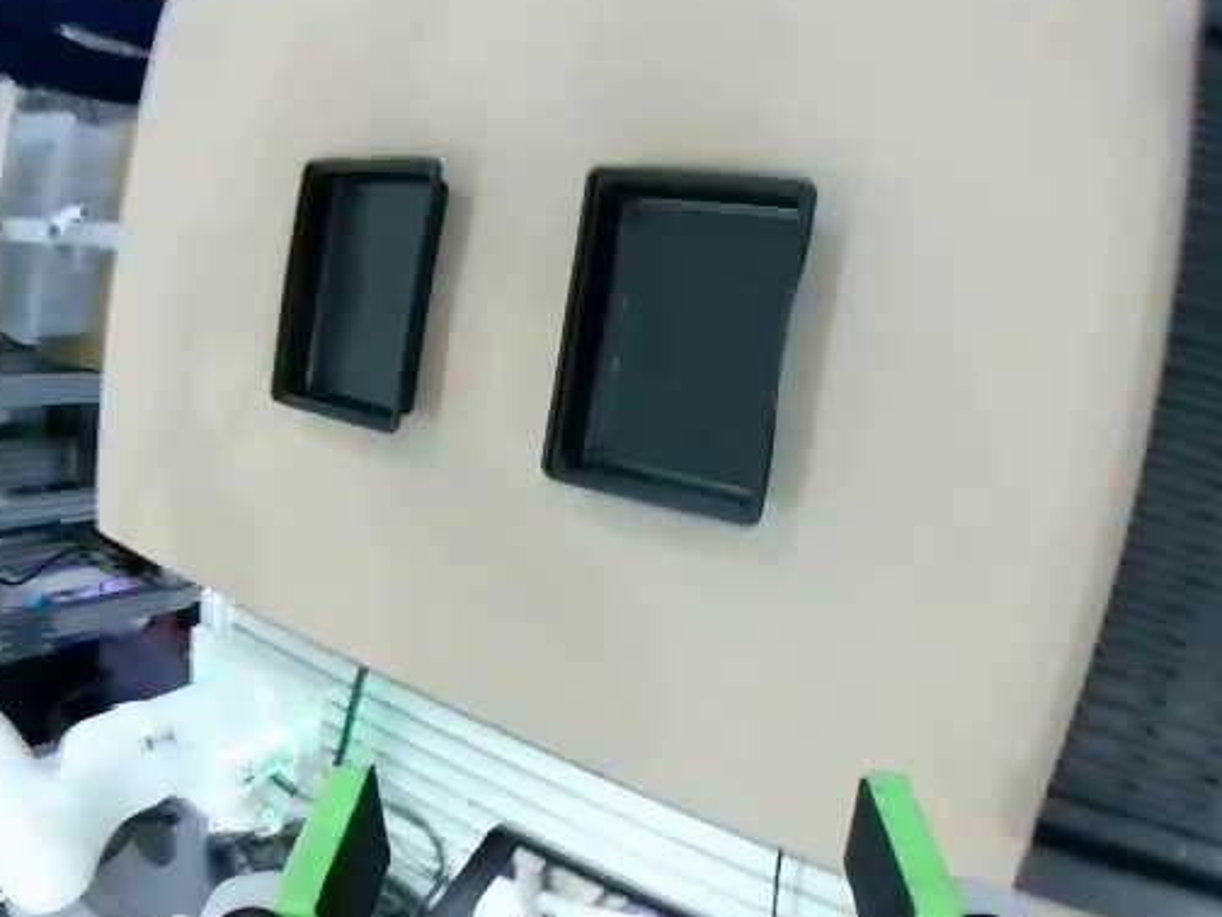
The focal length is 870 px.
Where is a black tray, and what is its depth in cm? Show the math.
Location: (687, 270)
Endpoints: (650, 500), (704, 172)
Span in the image = √((704 − 650)² + (500 − 172)²) = 332 px
True span ≈ 18.6 cm
Depth = focal length × true span ÷ span in the image = 870 × 18.6 ÷ 332 = 48.7 cm
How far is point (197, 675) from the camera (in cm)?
99.1
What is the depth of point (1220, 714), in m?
0.350
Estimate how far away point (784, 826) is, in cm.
50.5
